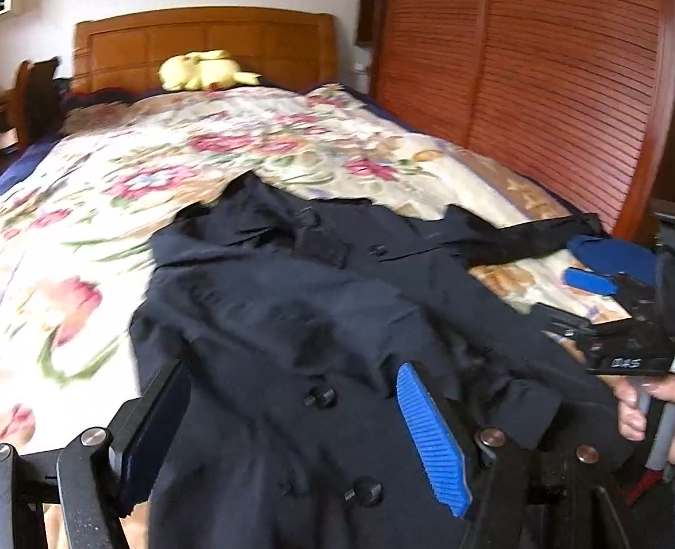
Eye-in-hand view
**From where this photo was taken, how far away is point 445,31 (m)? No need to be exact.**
The camera is 1.08m from point 445,31.

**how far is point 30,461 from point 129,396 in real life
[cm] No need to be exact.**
~24cm

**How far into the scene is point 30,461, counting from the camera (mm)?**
The camera is 54mm from point 30,461.

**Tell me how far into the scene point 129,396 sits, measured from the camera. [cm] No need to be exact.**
The depth is 26cm.

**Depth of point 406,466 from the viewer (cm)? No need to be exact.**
Approximately 24cm.

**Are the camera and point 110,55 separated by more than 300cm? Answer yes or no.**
no

